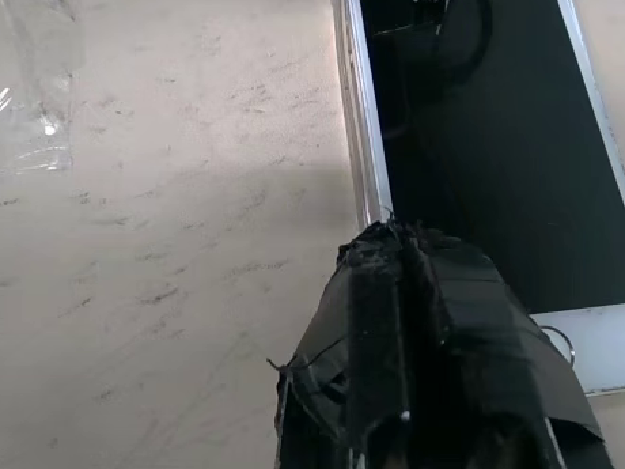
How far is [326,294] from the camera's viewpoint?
3.19 inches

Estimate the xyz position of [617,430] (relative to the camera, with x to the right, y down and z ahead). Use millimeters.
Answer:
(64, 41, 110)

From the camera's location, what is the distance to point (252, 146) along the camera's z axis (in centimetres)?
12.5

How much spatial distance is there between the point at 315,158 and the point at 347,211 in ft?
0.048

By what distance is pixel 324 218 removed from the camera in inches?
4.74

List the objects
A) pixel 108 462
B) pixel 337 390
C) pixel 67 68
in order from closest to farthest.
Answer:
pixel 337 390 → pixel 108 462 → pixel 67 68

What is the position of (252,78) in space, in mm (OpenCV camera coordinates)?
(-14, -38, 129)

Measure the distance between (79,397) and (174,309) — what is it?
2.5 cm

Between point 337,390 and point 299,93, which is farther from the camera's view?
point 299,93

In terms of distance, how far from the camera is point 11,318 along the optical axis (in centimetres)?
11.4

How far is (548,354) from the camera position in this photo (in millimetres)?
63

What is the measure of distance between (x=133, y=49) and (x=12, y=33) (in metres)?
0.029

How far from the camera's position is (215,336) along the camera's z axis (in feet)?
0.374

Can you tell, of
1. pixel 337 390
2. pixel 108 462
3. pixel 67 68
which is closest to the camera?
pixel 337 390

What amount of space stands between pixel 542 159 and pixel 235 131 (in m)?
0.071

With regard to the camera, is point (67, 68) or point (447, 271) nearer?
point (447, 271)

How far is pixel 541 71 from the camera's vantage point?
0.407 ft

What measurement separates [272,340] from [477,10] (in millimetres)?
93

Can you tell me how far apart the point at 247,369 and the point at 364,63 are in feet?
0.240

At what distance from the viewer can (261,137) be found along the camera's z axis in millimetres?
125

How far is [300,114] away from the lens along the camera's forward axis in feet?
0.415

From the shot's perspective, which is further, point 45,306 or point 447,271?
point 45,306

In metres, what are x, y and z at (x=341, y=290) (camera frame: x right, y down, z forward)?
(0.004, 0.008, 0.075)
